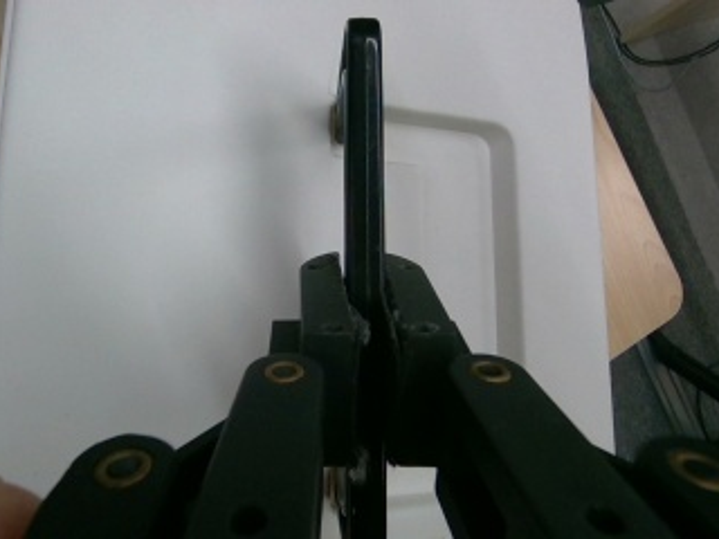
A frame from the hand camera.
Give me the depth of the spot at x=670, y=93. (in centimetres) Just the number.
141

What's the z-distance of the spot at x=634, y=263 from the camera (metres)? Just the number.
0.39

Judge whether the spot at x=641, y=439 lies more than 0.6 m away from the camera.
yes

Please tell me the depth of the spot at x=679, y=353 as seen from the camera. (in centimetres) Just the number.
122

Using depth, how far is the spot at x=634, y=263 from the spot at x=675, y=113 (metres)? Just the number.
1.27

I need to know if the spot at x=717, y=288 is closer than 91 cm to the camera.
no

